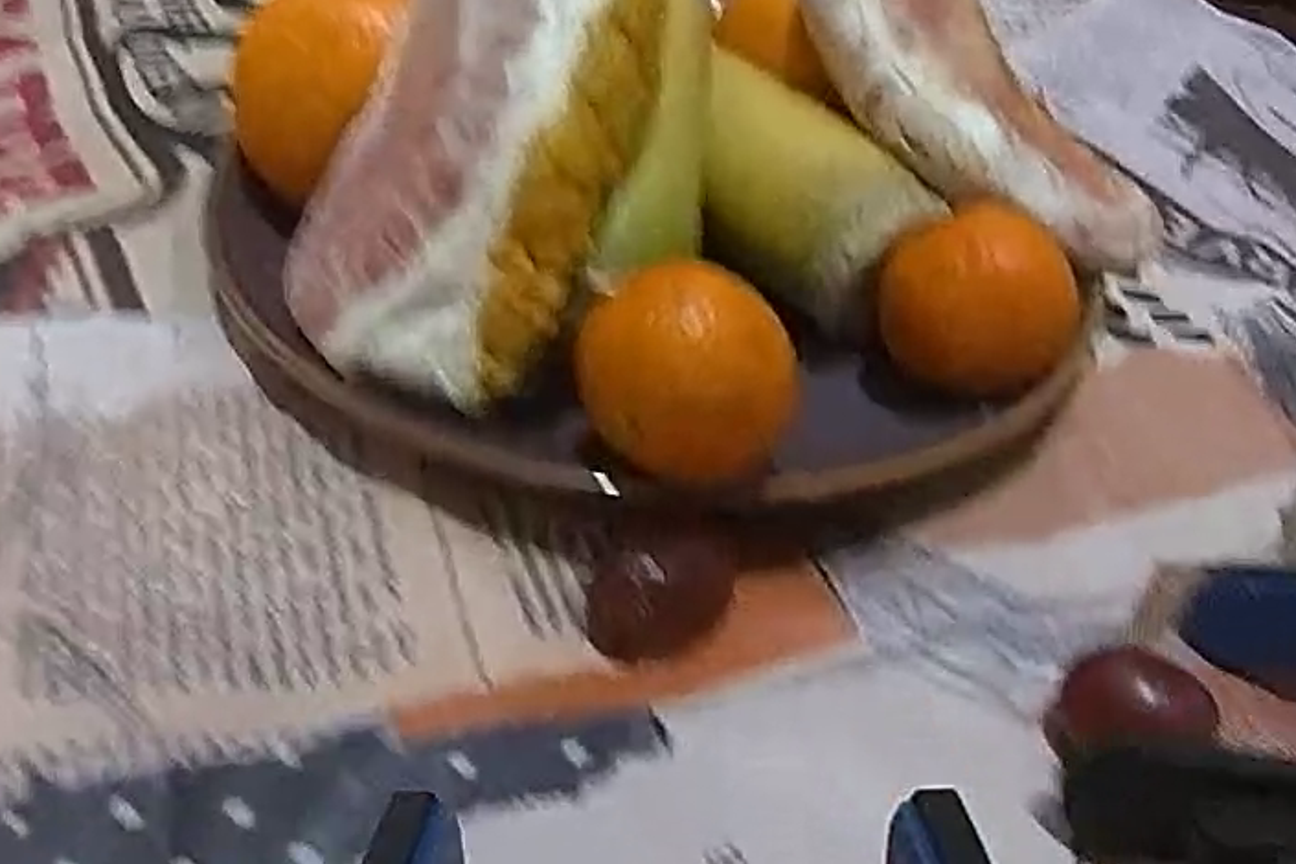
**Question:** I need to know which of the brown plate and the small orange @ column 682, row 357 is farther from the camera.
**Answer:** the brown plate

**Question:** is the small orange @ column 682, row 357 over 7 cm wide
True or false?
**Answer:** false

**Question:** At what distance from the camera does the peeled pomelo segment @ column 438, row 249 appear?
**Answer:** 16.8 cm

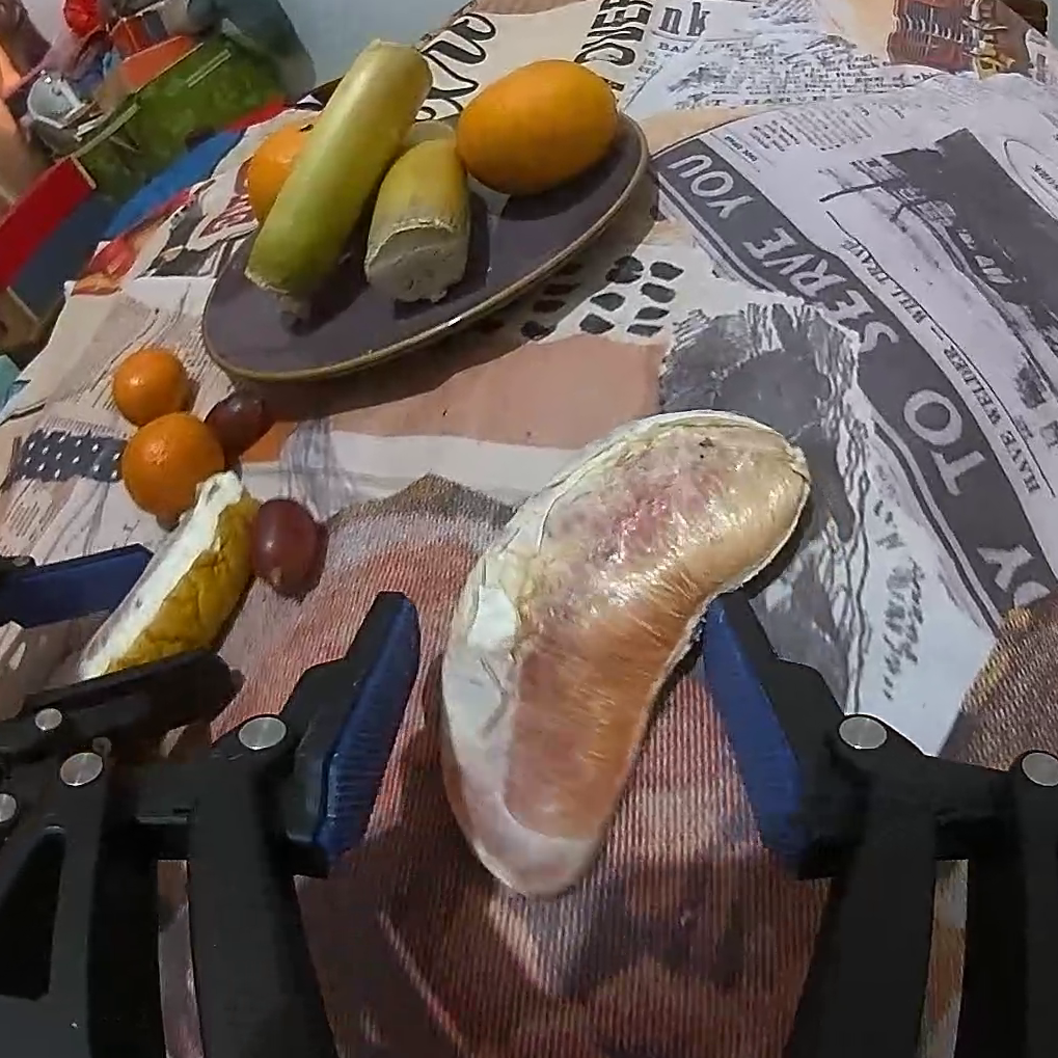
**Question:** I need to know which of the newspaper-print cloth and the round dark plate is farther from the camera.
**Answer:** the round dark plate

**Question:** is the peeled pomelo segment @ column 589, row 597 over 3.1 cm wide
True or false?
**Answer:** true

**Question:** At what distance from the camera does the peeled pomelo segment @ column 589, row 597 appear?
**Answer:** 11.2 cm

